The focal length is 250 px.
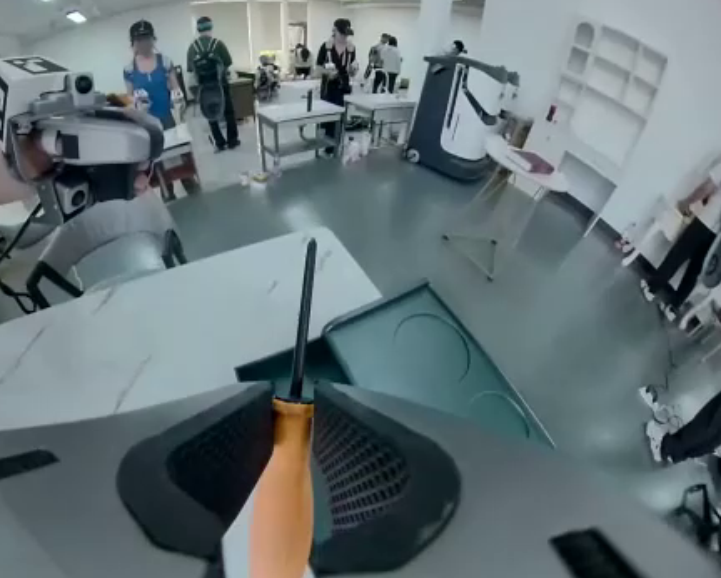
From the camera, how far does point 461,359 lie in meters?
0.246

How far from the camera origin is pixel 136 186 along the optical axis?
159 millimetres

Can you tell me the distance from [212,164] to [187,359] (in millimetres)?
2629

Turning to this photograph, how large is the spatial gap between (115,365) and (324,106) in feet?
7.582

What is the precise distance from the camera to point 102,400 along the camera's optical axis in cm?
19.5

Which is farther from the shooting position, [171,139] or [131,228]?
[171,139]

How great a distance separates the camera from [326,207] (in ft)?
5.571

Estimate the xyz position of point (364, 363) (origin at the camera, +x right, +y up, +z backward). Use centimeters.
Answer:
(0.5, -6.8, -23.3)

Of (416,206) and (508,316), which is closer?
(508,316)

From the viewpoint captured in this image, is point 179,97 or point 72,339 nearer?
point 72,339

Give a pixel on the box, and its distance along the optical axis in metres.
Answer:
(436, 356), 0.244 metres

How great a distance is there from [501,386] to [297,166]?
7.372 ft

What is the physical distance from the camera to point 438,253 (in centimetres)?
159.8

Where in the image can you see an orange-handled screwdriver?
[286,496]

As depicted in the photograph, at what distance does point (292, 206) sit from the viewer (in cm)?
166.1

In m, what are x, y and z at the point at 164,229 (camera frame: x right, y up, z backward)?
(-0.541, 0.159, -0.552)

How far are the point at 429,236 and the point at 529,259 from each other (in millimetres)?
772

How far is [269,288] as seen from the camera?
13.61 inches

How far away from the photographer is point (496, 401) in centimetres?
22.3
